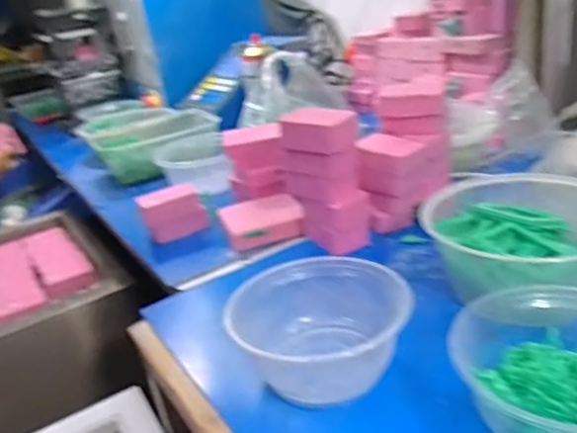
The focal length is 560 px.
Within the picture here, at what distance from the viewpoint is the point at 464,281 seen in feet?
1.554

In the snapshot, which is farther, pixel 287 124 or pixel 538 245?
pixel 287 124

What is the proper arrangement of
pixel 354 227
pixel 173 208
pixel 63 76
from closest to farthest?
1. pixel 354 227
2. pixel 173 208
3. pixel 63 76

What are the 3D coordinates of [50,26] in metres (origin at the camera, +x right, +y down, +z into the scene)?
(-0.507, -0.406, 1.204)

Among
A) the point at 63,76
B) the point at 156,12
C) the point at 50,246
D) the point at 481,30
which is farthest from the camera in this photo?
the point at 63,76

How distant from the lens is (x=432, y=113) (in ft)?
2.017

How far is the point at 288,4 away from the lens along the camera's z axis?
133.3cm

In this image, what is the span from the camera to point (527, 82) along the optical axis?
0.730m

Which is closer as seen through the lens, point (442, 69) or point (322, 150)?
point (322, 150)

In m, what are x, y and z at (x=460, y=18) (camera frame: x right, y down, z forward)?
(0.268, -0.308, 0.877)

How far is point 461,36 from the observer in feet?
2.891

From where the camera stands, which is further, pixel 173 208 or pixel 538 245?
pixel 173 208

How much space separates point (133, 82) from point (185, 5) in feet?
0.794

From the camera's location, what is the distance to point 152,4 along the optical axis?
1.108 meters

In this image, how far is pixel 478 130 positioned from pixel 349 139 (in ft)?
0.881

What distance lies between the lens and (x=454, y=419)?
1.249 feet

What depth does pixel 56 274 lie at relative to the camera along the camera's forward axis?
3.004 ft

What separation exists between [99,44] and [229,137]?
25.98 inches

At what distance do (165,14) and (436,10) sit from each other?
53.8 cm

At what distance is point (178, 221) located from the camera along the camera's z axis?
711 millimetres

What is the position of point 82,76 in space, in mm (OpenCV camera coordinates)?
(-459, -312, 1259)

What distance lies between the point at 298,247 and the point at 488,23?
514 millimetres

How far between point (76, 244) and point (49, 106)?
62.1 centimetres
